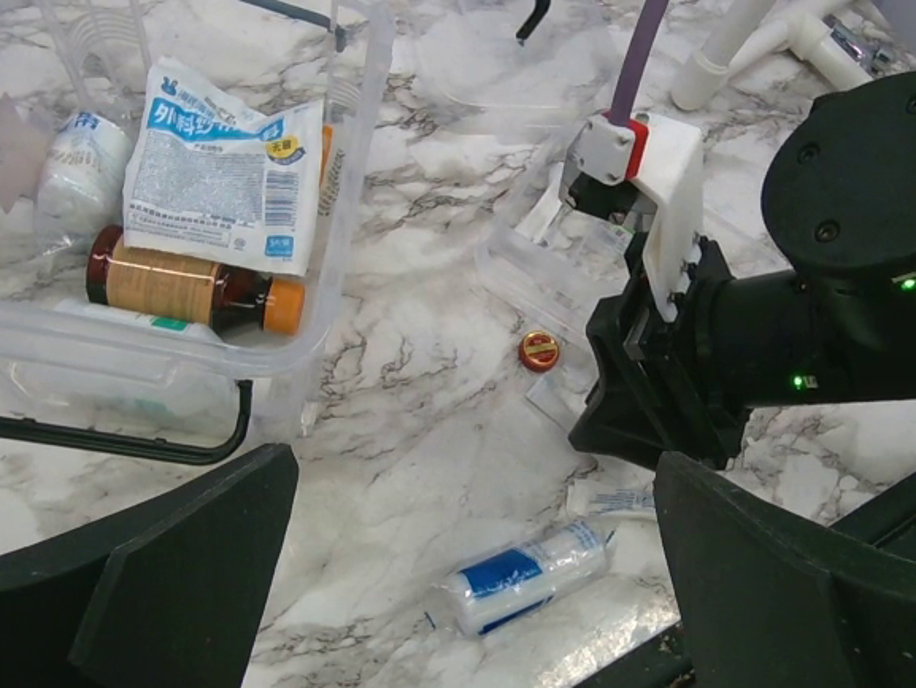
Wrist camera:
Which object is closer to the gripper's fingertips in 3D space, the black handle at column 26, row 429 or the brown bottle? black handle
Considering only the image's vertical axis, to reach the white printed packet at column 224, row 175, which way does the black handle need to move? up
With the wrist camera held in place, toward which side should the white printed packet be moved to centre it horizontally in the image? right
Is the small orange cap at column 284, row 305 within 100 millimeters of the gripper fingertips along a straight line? No.
